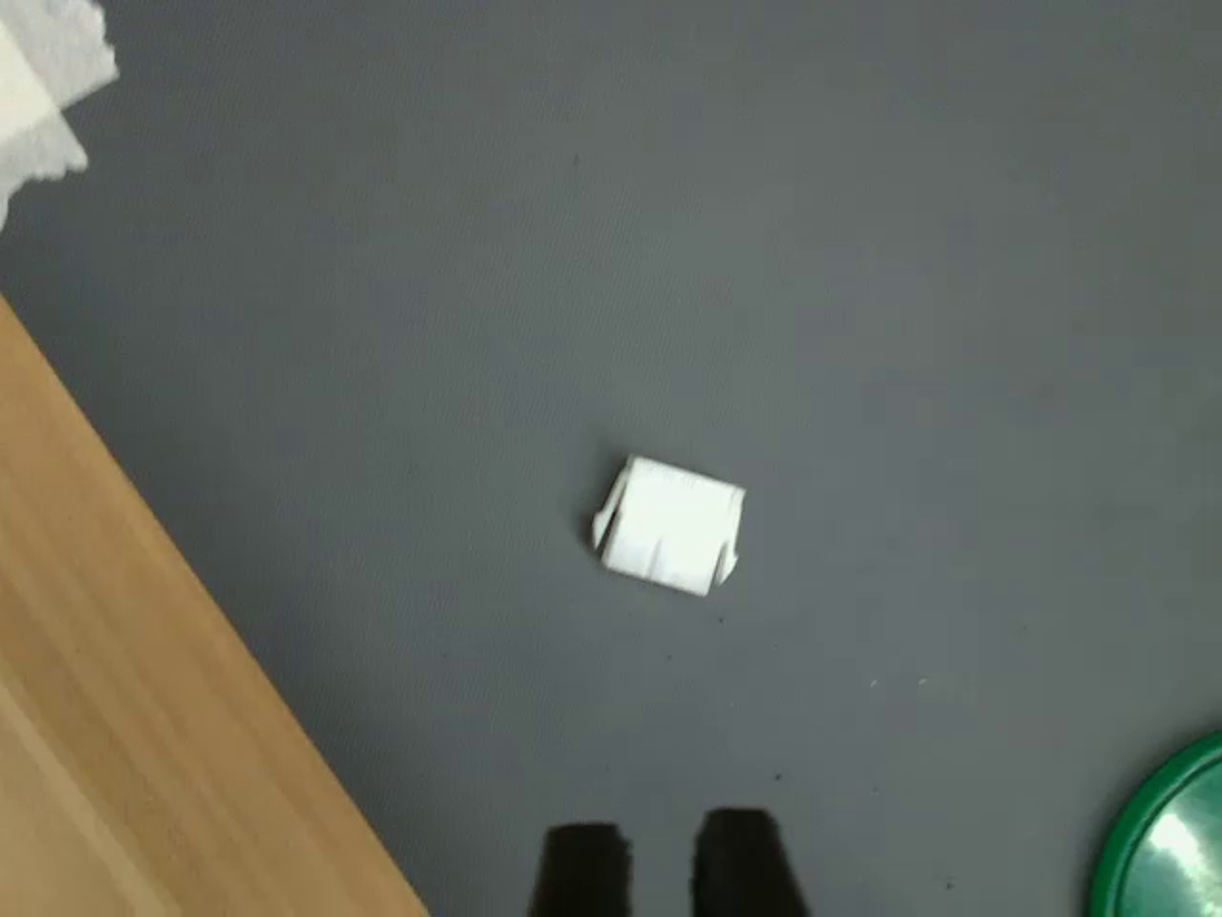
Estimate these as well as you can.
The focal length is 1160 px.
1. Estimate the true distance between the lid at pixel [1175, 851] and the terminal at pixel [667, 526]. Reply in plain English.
The straight-line distance between the lid and the terminal is 14.8 centimeters.
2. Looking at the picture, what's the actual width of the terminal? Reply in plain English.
Side to side, the width of the terminal is about 3.0 centimeters.
